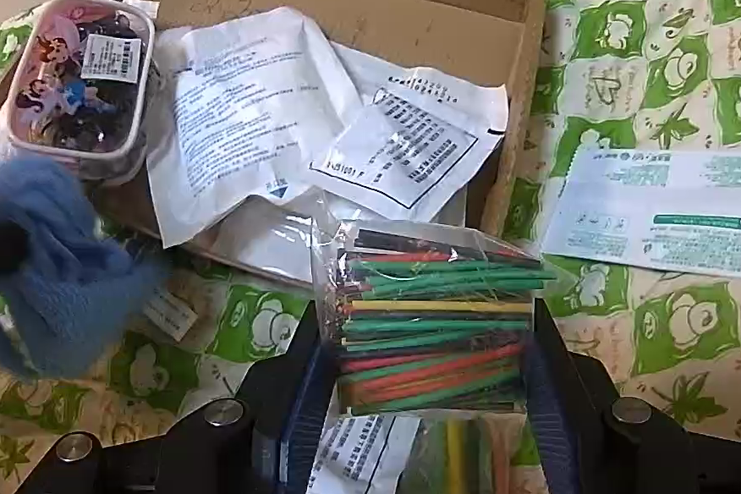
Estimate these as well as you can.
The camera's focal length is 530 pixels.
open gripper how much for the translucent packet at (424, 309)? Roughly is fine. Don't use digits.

Five centimetres

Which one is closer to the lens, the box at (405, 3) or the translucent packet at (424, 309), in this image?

The translucent packet

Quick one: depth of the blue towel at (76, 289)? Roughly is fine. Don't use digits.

Sixteen centimetres

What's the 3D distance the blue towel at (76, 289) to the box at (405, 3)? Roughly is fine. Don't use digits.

Twenty-five centimetres

